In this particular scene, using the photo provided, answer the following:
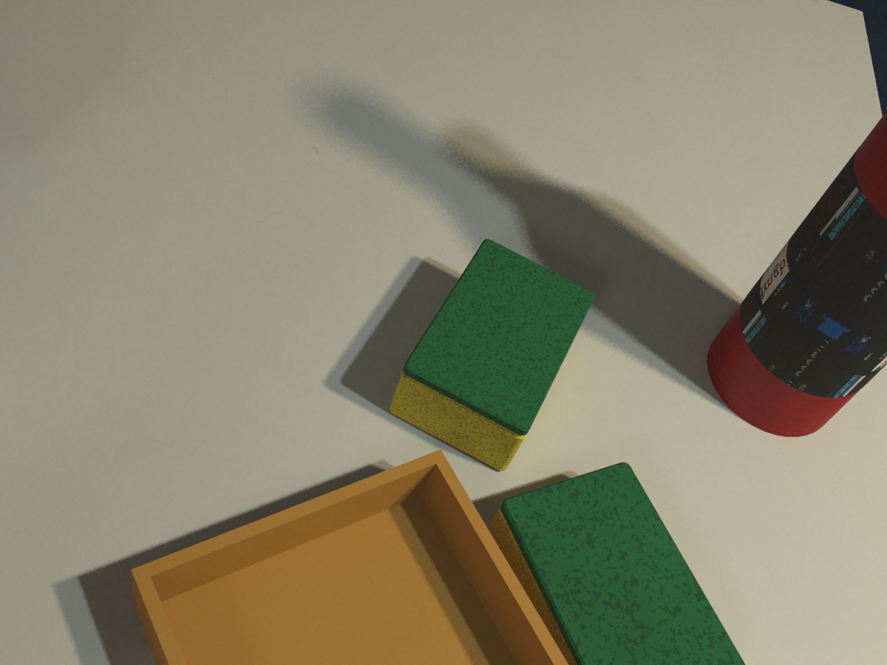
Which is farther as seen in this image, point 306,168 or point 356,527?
point 306,168

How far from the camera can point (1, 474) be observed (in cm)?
42.0

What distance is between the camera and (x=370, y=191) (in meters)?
0.572

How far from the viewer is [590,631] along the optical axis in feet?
1.335

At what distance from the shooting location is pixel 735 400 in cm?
53.1

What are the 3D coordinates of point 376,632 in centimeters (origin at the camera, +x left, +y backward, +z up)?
(2.8, -41.4, -12.6)

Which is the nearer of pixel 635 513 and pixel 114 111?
pixel 635 513

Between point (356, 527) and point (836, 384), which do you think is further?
point (836, 384)

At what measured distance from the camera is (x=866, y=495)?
52.3 centimetres

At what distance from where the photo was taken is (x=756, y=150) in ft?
2.241

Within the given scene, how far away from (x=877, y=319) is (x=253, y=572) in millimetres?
303

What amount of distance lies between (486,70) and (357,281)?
21.6 centimetres

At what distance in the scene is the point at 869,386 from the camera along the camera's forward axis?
572 mm

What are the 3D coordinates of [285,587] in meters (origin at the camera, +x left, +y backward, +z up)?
(0.067, -0.416, -0.108)

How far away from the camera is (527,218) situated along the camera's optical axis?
1.933ft

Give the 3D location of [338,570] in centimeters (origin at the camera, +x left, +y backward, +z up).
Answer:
(4.6, -42.6, -10.3)

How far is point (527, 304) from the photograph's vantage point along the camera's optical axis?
49.3 centimetres

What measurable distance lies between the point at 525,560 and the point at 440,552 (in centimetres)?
4.1

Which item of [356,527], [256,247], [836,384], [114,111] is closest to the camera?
[356,527]

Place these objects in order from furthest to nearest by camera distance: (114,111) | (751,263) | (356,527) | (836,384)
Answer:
(751,263) → (114,111) → (836,384) → (356,527)

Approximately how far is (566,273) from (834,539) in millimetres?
201

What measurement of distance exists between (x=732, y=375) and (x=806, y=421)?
0.148 feet
